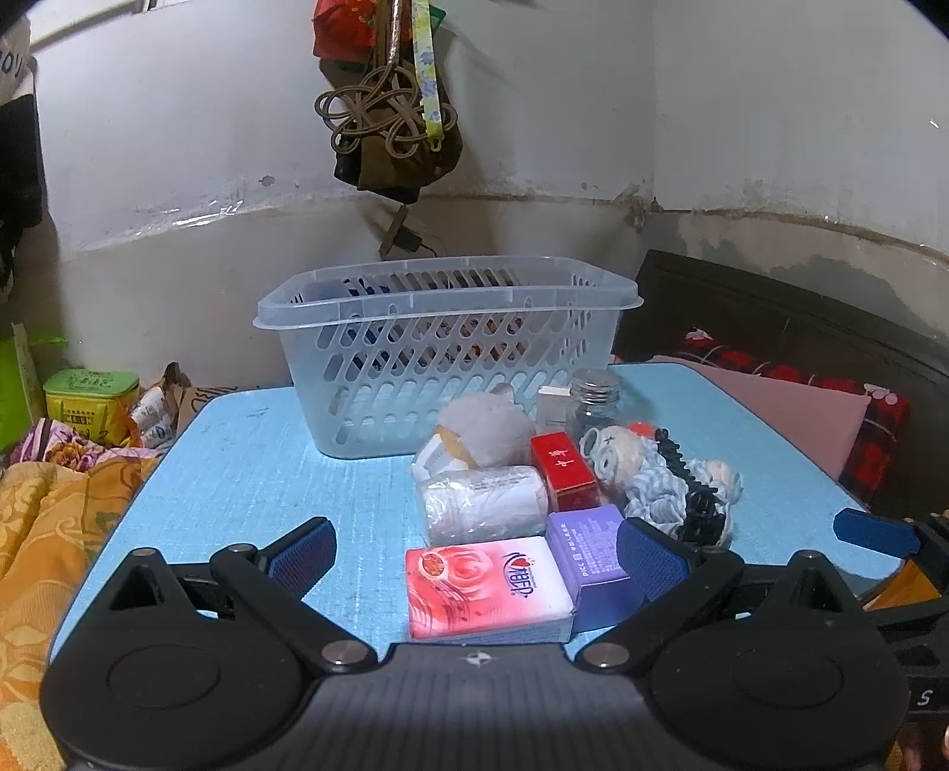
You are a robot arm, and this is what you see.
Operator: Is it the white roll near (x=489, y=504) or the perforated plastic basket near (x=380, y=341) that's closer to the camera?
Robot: white roll
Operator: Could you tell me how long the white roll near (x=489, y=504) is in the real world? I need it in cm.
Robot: 6.1
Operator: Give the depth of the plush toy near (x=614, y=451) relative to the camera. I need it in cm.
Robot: 22.4
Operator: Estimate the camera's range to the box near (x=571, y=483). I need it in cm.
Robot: 21.6
